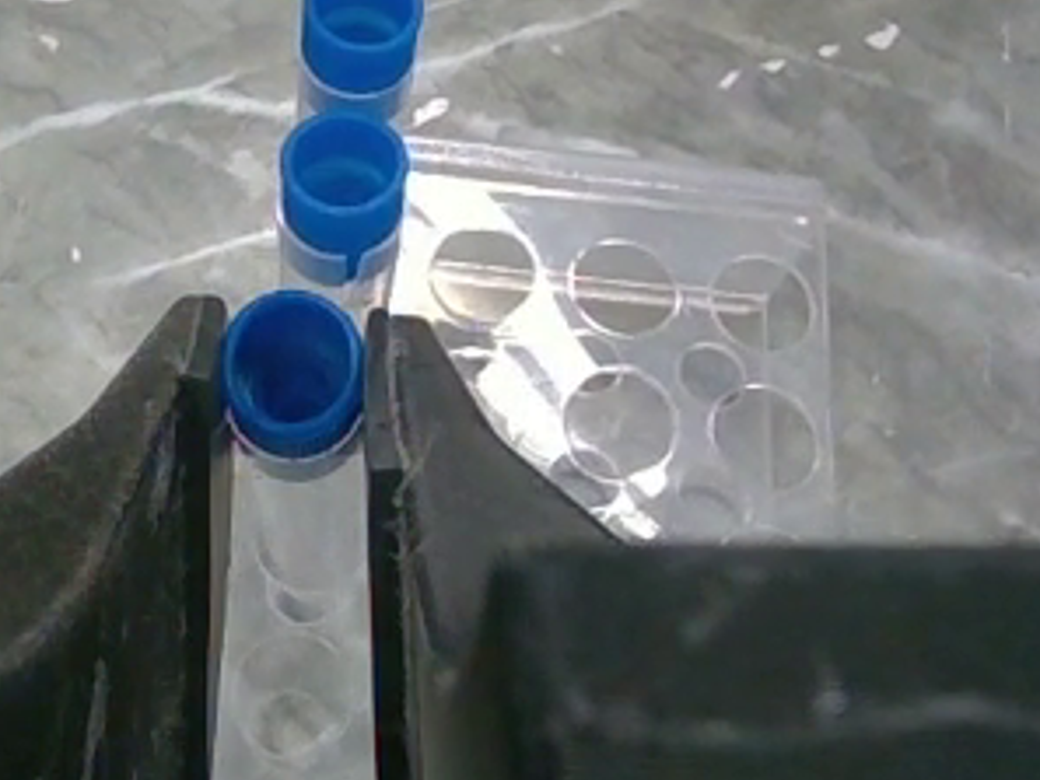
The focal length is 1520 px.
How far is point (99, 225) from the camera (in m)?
0.241
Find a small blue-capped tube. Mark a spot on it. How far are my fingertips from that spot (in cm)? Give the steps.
Where the fingertips would meet: pixel (308, 356), depth ≈ 14.9 cm
Small blue-capped tube: pixel (344, 162), depth ≈ 15.3 cm
Ahead = object depth − fingertip depth = 15.3 − 14.9 = 0.4 cm
Right of the fingertips ≈ 0.3 cm
Down from the fingertips ≈ -1.9 cm
Distance = √(ahead² + right² + down²) = √(0.4² + 0.3² + (-1.9)²) = 2.0 cm
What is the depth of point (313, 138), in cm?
15.1
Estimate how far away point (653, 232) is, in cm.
24.6
